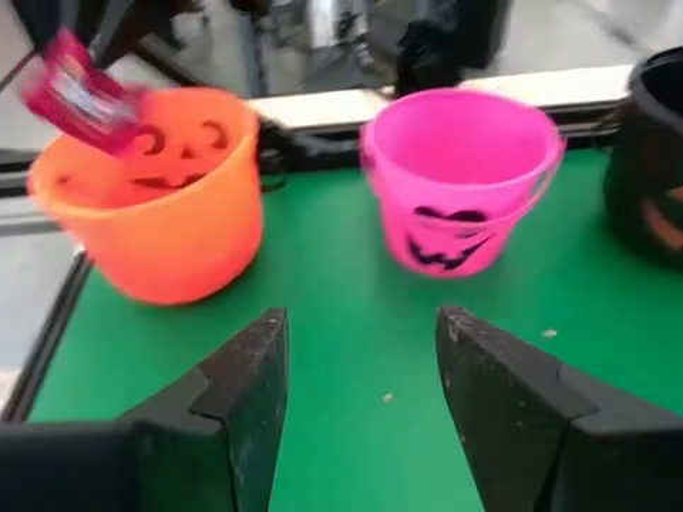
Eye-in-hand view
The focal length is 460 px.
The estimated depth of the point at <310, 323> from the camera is 39.6cm.
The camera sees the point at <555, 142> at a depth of 35.9cm.
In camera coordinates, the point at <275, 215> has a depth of 49.5cm.
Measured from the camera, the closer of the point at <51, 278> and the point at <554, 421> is the point at <554, 421>.
